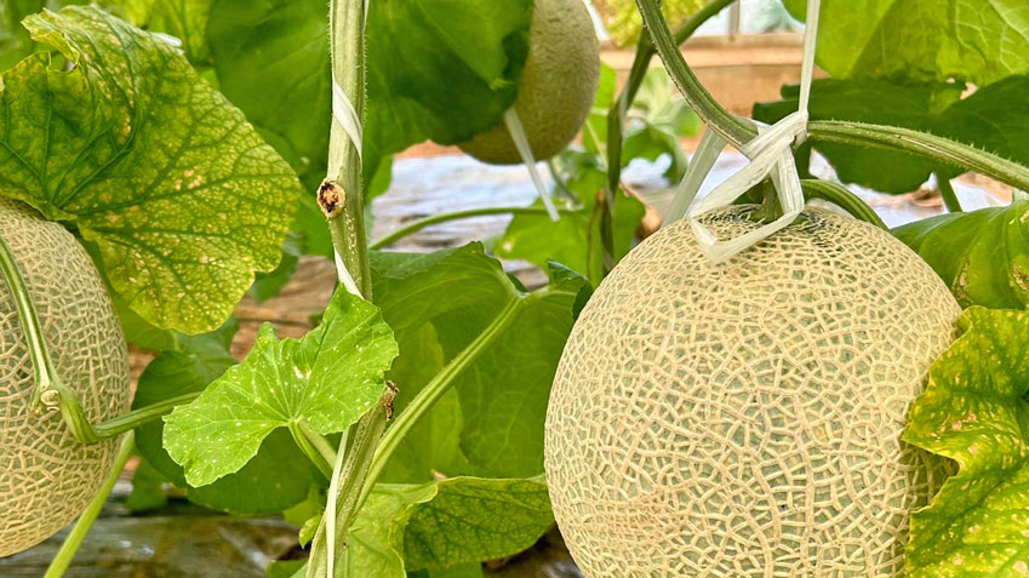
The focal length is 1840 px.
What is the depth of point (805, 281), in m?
0.52
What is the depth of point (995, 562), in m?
0.51
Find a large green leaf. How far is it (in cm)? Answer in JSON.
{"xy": [139, 166], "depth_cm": 64.3}
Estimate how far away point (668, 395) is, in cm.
52.1
